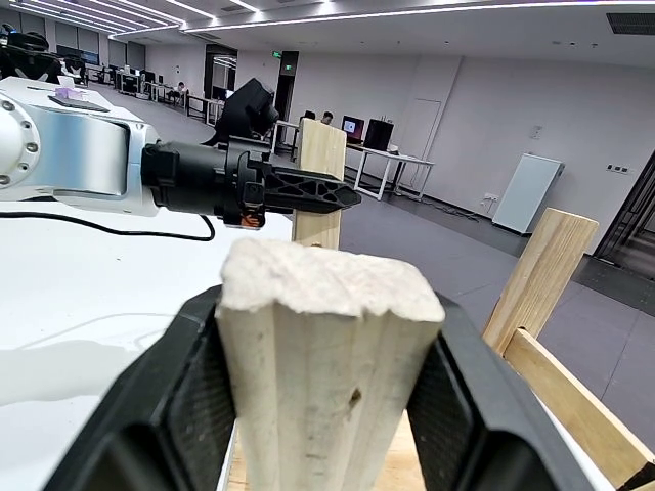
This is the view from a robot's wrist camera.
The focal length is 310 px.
extra depth of point <300, 198> over point <272, 348>: 0.168 m.
point <35, 402> → point <272, 348> length: 0.288 m.
camera range to point <302, 293>: 0.063 m.
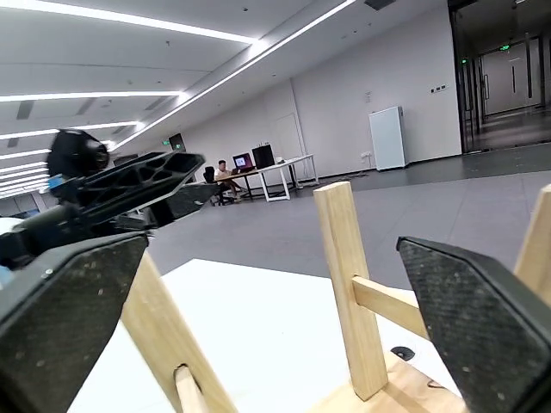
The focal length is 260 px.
extra depth of point <300, 373> over point <442, 276>: 0.259 m.
point <406, 267> → point <36, 362> length: 0.103 m.
camera range to point <72, 266>: 0.062 m.
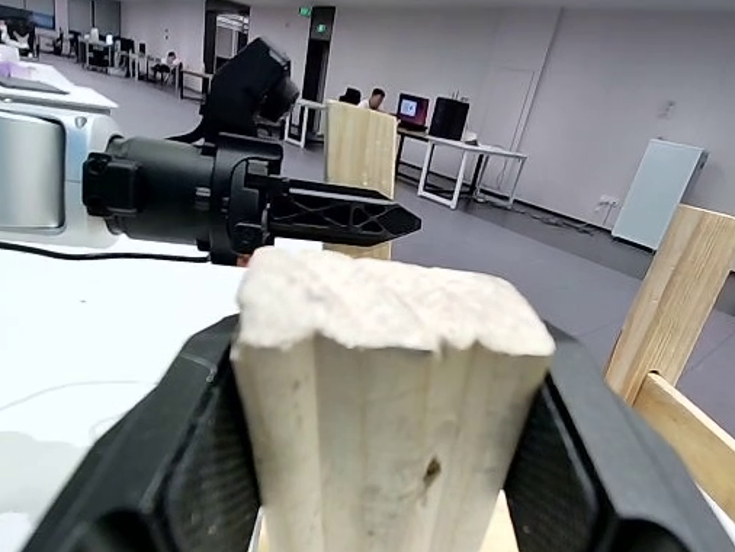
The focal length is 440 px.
point <359, 381> → point <676, 474> length: 0.042 m.
camera range to point <359, 381>: 0.061 m.
